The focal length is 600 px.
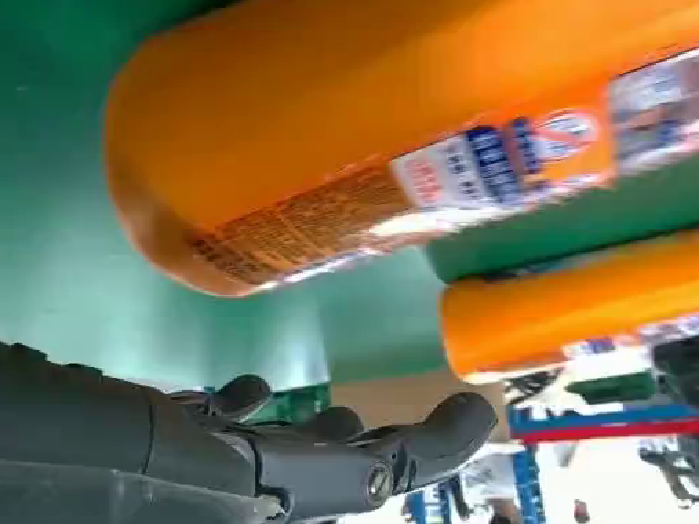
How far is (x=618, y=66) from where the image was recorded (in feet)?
0.42

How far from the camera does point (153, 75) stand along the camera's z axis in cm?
16.6

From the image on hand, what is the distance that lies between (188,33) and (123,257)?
0.659 ft

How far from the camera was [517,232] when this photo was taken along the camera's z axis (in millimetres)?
382

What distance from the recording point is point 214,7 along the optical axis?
17.2 cm

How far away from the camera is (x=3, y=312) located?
410 mm

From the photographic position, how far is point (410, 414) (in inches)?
35.21

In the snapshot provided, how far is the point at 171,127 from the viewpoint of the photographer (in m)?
0.16

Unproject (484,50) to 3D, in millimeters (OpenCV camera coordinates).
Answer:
(29, -46, 131)

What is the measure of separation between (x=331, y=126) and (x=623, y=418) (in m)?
2.59

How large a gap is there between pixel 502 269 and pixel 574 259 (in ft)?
0.17

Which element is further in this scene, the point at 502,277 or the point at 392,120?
the point at 502,277

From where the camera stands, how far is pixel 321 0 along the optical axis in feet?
0.48

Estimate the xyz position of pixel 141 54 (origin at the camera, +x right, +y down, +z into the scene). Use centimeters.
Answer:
(-6.1, -6.0, 17.4)

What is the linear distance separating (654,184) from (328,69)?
0.26 m

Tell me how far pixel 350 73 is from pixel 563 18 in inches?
1.87

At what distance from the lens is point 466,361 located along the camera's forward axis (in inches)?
17.35

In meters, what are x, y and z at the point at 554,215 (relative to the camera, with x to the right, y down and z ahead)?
(0.124, -0.028, 0.364)

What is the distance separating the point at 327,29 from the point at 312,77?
0.01 m

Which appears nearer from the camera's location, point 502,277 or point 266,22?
point 266,22

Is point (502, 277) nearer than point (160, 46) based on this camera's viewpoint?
No
